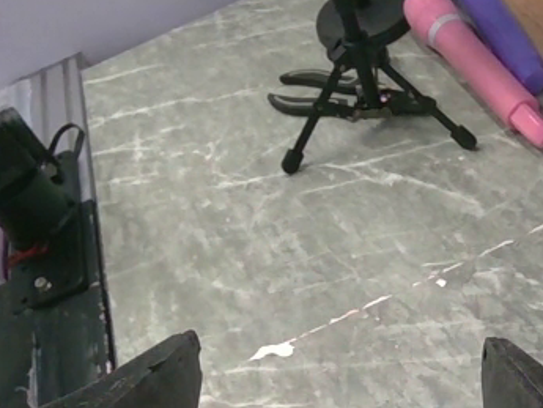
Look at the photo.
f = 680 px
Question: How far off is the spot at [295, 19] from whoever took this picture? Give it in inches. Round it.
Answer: approximately 32 in

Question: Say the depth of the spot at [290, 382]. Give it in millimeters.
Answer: approximately 481 mm

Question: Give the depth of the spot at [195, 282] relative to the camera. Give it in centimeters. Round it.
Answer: approximately 58 cm

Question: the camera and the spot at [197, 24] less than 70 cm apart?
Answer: no

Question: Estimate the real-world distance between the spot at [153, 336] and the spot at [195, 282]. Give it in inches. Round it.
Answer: approximately 2 in

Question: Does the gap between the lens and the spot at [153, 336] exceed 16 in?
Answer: yes

